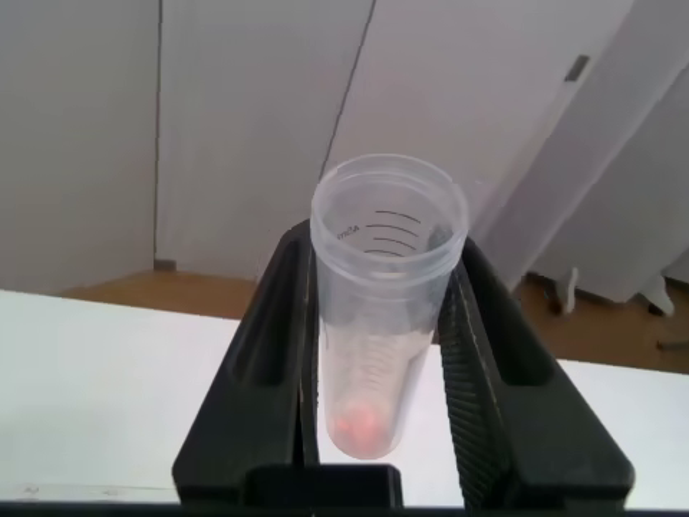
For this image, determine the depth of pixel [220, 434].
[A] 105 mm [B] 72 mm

B

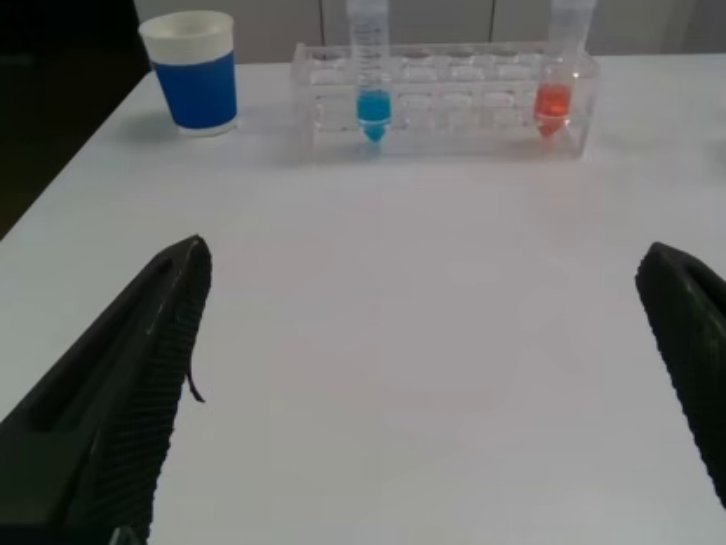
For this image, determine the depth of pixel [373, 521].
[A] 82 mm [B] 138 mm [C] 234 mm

C

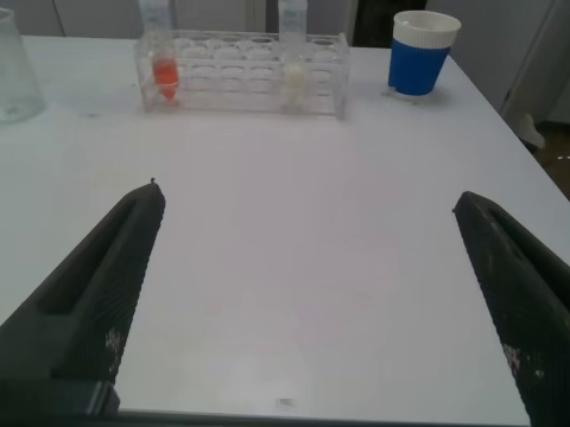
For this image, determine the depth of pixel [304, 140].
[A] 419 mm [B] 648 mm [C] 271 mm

A

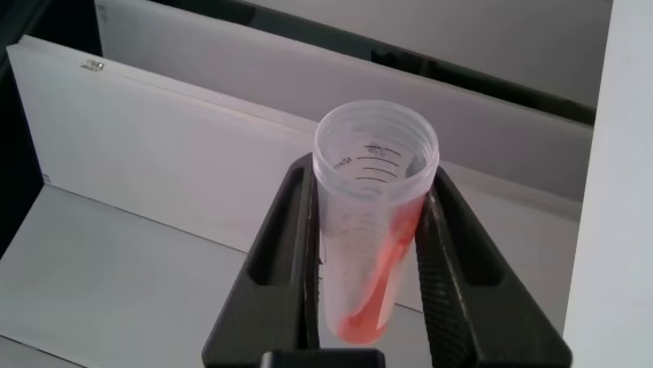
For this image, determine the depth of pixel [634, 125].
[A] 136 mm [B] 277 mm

B

